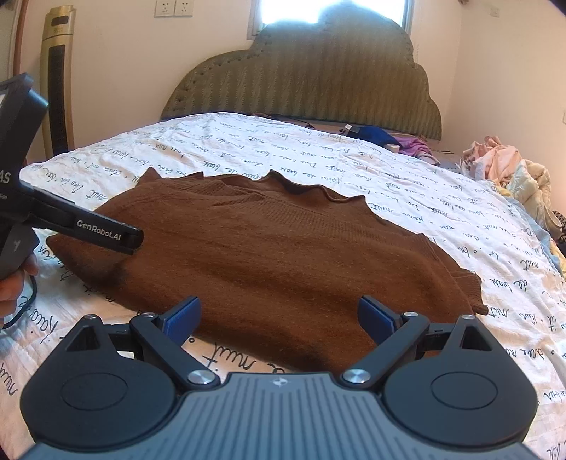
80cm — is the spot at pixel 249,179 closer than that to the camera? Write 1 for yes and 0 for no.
1
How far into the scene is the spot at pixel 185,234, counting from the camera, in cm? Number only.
26.1
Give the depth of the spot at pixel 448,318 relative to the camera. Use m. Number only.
0.196
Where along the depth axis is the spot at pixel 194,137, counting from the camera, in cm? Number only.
57.4
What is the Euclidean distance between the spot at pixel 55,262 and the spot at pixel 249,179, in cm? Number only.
30.2
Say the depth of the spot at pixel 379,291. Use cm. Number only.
22.2
